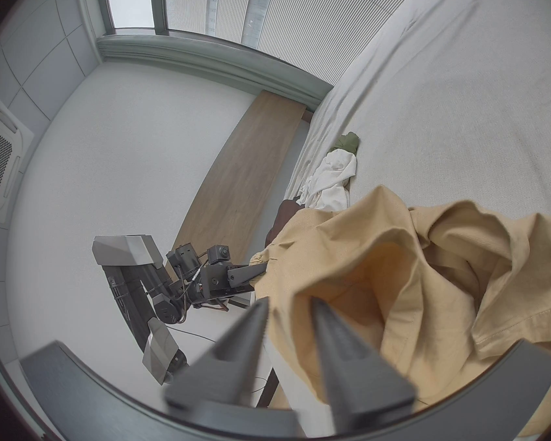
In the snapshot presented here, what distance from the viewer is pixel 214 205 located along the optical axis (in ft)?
3.073

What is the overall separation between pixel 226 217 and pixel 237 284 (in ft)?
2.392

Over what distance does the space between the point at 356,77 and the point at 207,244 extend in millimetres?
1091

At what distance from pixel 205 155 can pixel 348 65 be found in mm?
1113

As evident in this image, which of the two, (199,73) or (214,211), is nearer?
(214,211)

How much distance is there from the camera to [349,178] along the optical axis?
1.183 ft

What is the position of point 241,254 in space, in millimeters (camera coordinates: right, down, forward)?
(-187, 183, 915)

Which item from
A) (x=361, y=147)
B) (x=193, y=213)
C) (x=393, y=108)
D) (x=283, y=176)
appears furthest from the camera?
(x=283, y=176)

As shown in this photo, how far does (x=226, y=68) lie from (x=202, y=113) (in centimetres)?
39.7

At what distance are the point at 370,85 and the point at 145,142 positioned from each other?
132.0 cm

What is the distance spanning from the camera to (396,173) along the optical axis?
0.721ft

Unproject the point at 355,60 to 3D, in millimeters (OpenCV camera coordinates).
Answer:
(443, -919, 661)

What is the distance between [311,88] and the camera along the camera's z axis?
0.992 m

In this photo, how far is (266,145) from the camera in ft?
3.456

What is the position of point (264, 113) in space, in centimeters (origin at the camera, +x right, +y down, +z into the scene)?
(-9.3, -77.6, 109.7)

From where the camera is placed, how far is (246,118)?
1.070 meters

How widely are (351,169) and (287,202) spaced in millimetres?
309

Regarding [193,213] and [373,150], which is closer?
[373,150]

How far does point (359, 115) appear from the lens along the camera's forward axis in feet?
1.317

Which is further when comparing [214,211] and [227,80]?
[227,80]

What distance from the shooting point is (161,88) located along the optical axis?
1.013 meters

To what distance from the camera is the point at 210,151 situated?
1.032 metres

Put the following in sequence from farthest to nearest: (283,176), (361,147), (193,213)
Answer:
(283,176) > (193,213) > (361,147)
